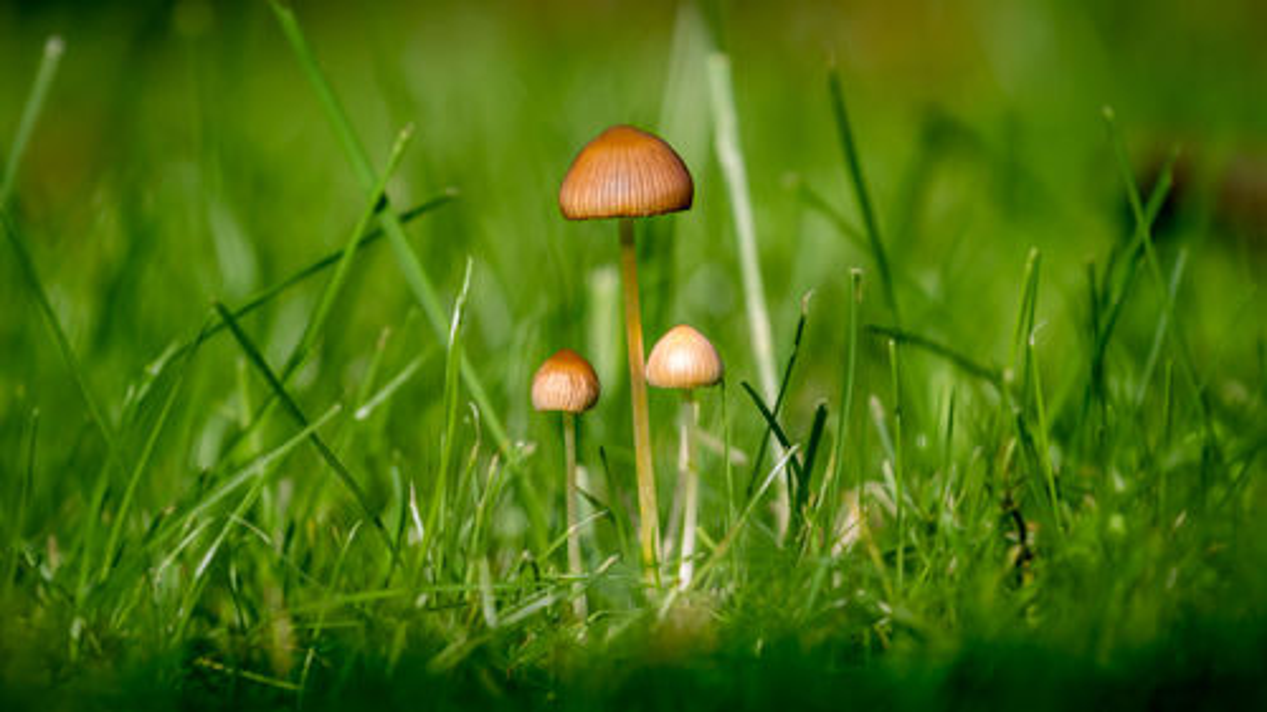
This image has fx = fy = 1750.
Confirm or deny: the mushroom at column 629, row 193 is wider than 2.9 centimetres. Answer: no
Tell me the width of the blade of grass at column 741, row 219 in the real world. Use centimetres. Answer: 0.3 centimetres
How far is the mushroom stem at column 639, row 406 away from the mushroom at column 629, row 193? Use centimetres. Answer: 2.9 centimetres
Okay, and how long is the mushroom at column 629, row 193? Use centimetres. Answer: 5.8 centimetres
length the mushroom stem at column 639, row 406 please
Use centimetres. Answer: 4.9 centimetres
